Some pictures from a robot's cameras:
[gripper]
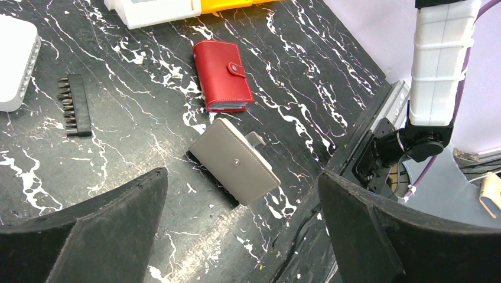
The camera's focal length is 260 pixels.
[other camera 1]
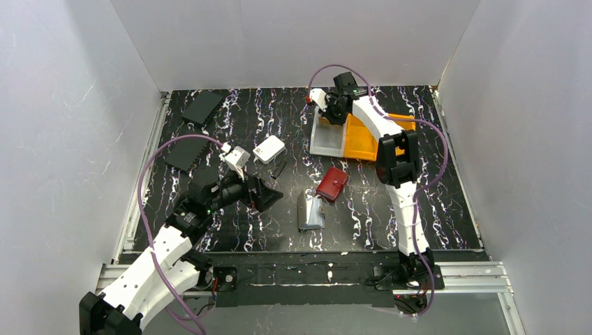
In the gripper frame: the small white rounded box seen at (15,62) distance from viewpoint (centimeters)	26.2
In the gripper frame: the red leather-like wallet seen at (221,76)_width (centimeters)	7.1
